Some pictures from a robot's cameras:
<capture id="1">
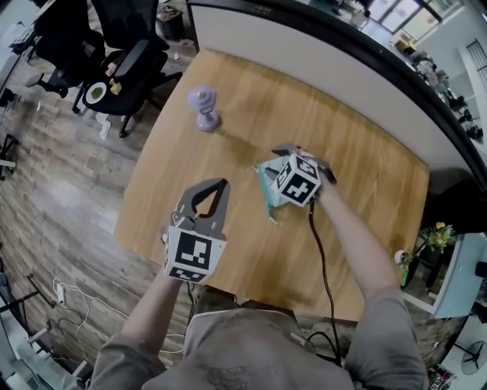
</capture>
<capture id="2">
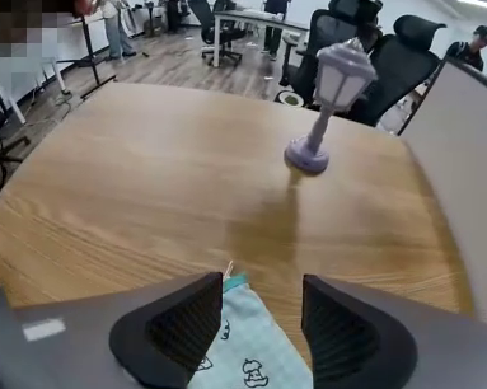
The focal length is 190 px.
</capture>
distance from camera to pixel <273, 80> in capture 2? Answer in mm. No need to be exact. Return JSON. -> {"result_mm": 2433}
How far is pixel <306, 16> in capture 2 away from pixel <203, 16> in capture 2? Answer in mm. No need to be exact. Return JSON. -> {"result_mm": 3037}
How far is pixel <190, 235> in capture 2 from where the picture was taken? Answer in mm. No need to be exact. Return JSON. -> {"result_mm": 219}
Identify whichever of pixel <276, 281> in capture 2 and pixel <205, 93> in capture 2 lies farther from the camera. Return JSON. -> {"result": "pixel <205, 93> in capture 2"}
